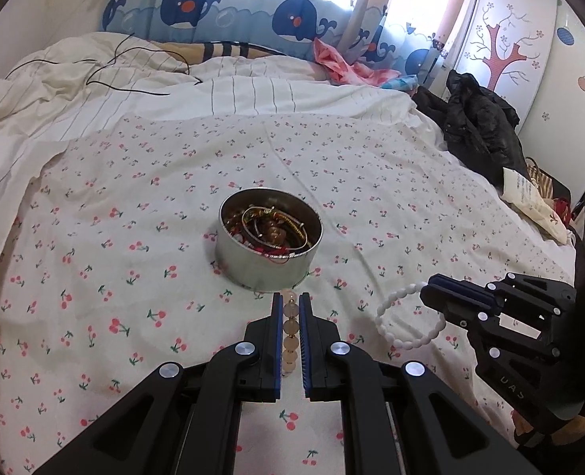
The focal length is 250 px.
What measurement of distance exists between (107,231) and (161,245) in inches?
2.48

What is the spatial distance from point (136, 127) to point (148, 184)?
175 millimetres

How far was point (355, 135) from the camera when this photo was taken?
502 millimetres

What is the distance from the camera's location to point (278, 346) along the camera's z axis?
0.082 metres

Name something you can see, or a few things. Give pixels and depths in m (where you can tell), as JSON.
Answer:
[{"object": "tin", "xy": [267, 264], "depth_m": 0.191}, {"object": "white bead bracelet", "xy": [402, 318]}, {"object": "white sheet", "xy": [137, 202], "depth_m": 0.244}, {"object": "bed", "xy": [388, 219], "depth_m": 0.318}]

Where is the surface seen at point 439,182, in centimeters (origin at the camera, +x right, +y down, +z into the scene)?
(31.1, -11.7, 44.4)

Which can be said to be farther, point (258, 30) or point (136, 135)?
point (258, 30)

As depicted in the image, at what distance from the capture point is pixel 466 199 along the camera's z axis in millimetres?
451

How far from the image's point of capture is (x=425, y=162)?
0.553 meters

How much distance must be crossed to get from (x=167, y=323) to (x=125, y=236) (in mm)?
94

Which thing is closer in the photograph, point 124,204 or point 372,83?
point 124,204

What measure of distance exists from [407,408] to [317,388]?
1.13 inches

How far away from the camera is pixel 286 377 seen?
163mm

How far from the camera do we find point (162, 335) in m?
0.155

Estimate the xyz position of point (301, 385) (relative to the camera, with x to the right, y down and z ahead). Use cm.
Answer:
(0.7, 11.2, 16.1)

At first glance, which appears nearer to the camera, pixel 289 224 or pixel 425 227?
pixel 289 224

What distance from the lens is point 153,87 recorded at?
1.572ft

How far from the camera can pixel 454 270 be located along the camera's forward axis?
29.3 cm
